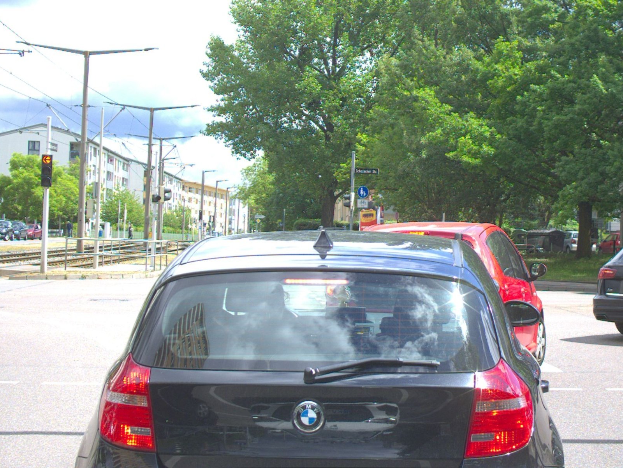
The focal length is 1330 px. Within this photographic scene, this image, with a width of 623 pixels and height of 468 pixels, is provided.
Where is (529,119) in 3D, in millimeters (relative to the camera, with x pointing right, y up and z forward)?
(7174, 3741, 43777)

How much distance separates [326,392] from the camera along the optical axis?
4.20 m

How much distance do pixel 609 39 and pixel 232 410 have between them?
35762 millimetres

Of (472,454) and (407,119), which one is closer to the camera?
(472,454)

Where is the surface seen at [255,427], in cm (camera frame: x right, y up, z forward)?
(-17, -60, 417)

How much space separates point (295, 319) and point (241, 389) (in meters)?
1.90

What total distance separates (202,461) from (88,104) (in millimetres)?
60168

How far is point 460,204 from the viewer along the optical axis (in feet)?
167

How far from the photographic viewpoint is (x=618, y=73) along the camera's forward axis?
1423 inches

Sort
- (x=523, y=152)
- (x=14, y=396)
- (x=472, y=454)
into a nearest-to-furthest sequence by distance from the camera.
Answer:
(x=472, y=454) → (x=14, y=396) → (x=523, y=152)

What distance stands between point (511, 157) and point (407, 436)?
39.9 m

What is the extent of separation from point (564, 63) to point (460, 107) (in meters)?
3.73

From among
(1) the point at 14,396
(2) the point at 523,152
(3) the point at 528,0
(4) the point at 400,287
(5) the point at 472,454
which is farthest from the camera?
(3) the point at 528,0

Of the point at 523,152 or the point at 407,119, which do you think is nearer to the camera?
the point at 523,152

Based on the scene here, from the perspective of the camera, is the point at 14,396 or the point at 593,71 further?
the point at 593,71

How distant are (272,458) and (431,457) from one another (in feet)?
1.67

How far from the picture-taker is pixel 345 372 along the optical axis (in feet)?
13.8

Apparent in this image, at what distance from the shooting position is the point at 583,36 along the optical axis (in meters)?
38.8

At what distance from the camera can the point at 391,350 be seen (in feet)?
16.2

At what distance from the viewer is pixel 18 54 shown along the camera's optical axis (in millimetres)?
33678

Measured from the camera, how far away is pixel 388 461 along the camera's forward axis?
4121 mm

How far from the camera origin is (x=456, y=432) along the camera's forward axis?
4.26 meters

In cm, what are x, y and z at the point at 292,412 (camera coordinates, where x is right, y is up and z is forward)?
(-6, -54, 410)
